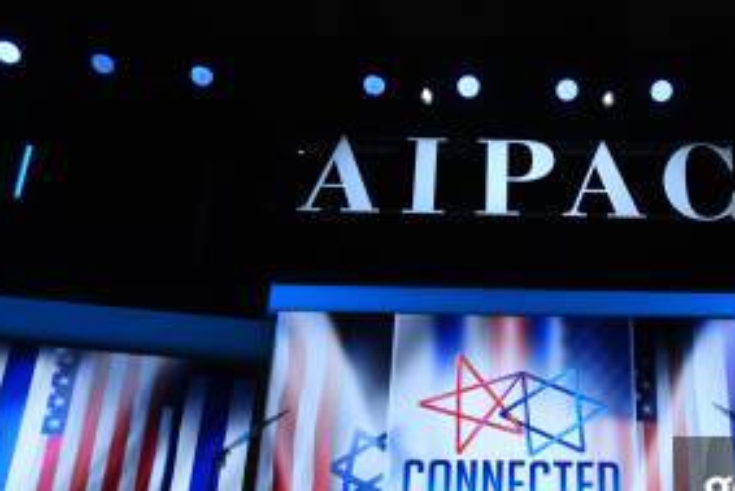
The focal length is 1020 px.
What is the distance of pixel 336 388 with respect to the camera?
6179 millimetres

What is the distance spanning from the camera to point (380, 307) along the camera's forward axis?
21.2 feet

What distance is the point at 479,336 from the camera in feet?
20.6

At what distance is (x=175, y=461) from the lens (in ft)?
21.5

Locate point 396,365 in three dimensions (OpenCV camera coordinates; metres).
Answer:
(0.18, 0.73, 6.22)

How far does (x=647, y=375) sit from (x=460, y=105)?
1983mm

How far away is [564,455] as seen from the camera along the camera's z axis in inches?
229

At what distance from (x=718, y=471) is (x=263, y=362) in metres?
2.83

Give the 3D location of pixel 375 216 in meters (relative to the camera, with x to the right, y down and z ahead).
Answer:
(0.06, -0.16, 6.14)

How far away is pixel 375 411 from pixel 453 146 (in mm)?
1674

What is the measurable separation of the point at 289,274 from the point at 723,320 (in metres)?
2.68

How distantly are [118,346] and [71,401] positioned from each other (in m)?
0.44

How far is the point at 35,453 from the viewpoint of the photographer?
254 inches

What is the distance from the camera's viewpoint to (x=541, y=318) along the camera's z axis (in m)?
6.31

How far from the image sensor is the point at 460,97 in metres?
6.07

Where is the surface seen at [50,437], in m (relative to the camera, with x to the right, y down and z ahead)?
(-1.90, 1.18, 6.51)

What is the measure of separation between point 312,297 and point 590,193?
5.99 ft

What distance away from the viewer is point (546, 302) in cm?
631
